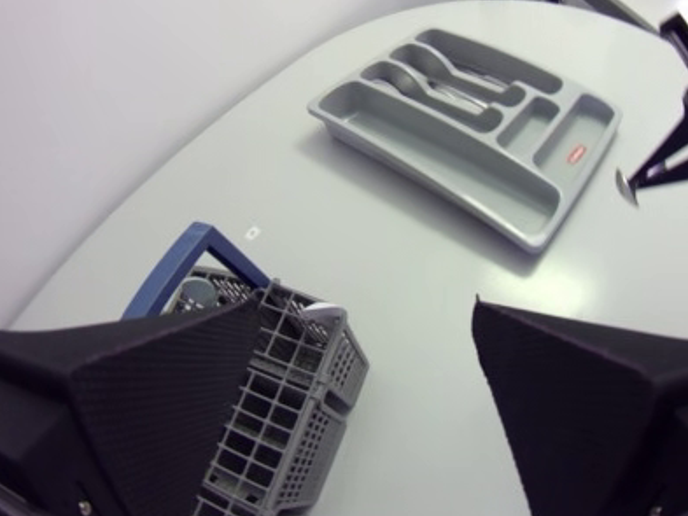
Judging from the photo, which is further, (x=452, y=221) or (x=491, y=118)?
(x=491, y=118)

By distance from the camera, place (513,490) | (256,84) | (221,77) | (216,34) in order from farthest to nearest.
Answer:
(256,84), (221,77), (216,34), (513,490)

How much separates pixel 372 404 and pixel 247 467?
0.15m

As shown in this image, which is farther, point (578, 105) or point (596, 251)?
point (578, 105)

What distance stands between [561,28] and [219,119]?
690 mm

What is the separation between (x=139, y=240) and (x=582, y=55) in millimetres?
807

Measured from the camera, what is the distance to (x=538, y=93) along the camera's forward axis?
1.488 ft

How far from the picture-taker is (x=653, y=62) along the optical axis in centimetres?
50.7

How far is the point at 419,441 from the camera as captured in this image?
0.32 meters

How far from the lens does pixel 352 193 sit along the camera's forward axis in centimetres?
49.1

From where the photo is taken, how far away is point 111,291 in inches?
19.46

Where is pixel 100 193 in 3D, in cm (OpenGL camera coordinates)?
(-40.6, 9.4, -56.5)

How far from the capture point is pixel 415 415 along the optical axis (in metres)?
0.34

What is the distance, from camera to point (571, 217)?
400 millimetres

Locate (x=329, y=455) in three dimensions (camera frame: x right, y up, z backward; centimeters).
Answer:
(-1.4, -17.3, -31.7)

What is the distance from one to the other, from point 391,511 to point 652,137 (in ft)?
1.89

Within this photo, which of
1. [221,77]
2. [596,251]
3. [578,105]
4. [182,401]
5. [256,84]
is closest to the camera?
[182,401]

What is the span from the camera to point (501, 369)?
9.0 centimetres

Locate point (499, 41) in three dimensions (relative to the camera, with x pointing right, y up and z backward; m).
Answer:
(0.288, 0.399, -0.616)

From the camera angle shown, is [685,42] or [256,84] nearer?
[685,42]

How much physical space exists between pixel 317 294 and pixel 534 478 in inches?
14.18

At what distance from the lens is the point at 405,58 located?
57.5 centimetres

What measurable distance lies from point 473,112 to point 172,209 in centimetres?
45.3
